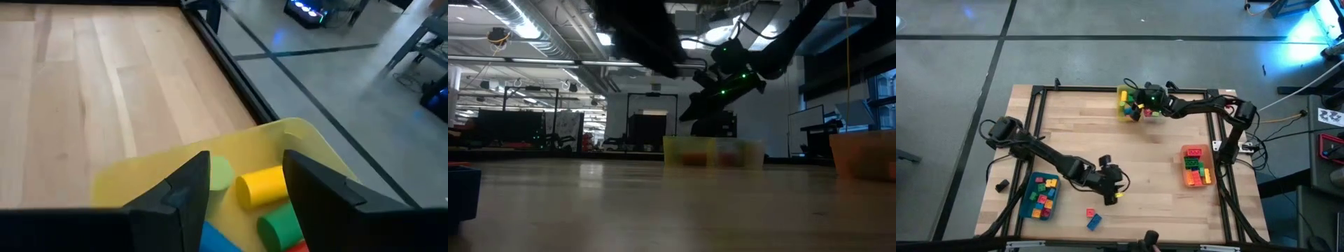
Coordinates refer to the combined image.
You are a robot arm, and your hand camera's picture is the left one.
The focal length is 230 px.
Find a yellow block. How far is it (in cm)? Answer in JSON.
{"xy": [261, 188], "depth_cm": 20.7}
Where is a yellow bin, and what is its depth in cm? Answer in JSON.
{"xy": [140, 175], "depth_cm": 16.6}
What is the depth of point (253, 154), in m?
0.229
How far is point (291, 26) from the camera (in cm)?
282.5
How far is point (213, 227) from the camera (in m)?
0.179
